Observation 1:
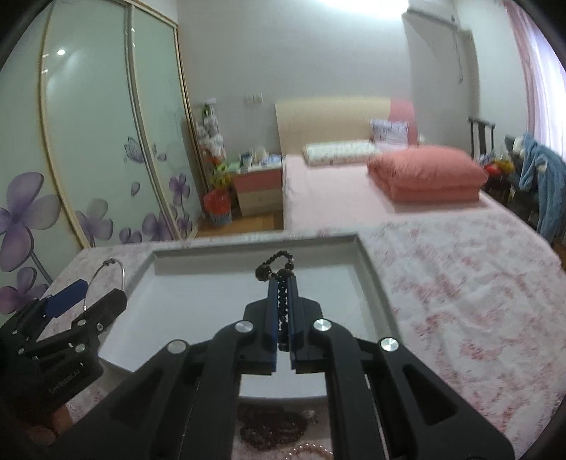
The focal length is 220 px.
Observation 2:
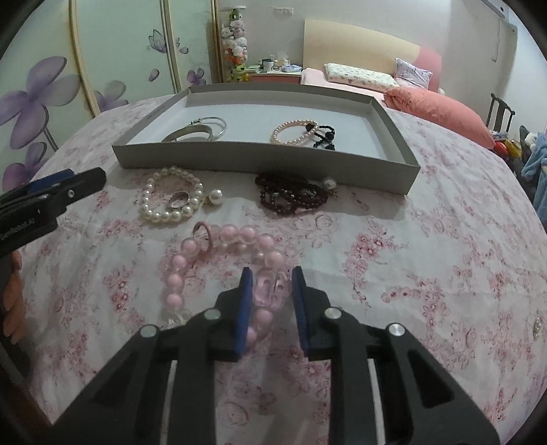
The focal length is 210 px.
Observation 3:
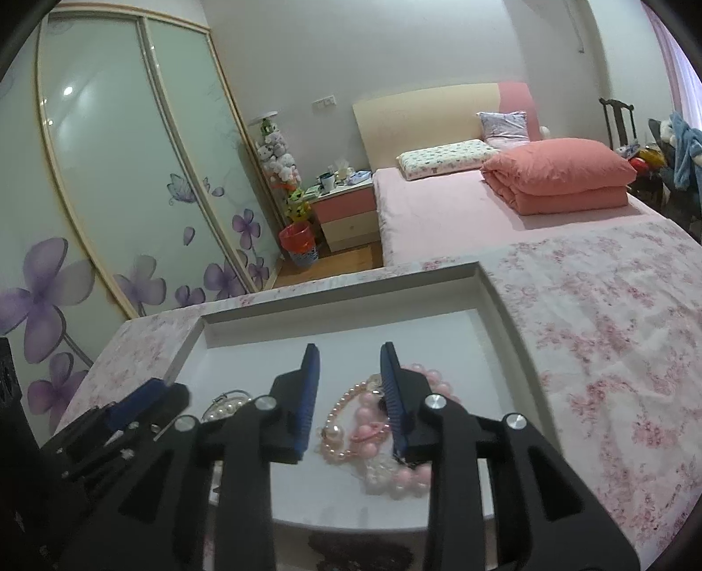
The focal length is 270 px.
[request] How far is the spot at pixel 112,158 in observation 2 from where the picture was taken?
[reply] It's 0.229 m away.
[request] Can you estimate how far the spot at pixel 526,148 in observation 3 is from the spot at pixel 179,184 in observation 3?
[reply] Straight line: 1.721 m.
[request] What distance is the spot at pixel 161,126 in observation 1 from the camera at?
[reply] 1.414 m from the camera.
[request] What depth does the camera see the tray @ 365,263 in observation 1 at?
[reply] 0.250 m or so.
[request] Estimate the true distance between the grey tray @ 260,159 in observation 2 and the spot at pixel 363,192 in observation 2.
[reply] 0.096 m or so.
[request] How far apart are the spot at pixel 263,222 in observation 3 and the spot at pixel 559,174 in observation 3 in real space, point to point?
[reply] roughly 1.955 m
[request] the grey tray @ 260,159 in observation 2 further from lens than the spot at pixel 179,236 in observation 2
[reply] Yes.
